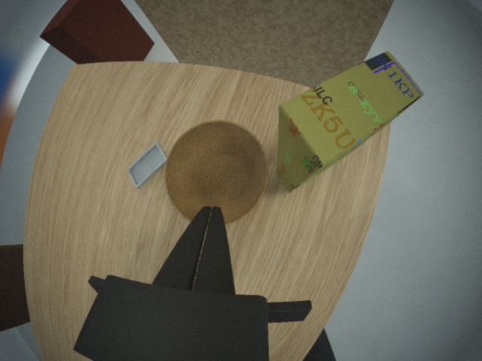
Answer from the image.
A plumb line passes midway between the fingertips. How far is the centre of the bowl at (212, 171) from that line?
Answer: 4.0 cm
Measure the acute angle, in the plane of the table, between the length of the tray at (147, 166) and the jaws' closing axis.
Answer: 39°
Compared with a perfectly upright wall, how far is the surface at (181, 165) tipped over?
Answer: 23°
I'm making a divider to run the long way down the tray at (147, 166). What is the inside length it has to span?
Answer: 6.3 cm
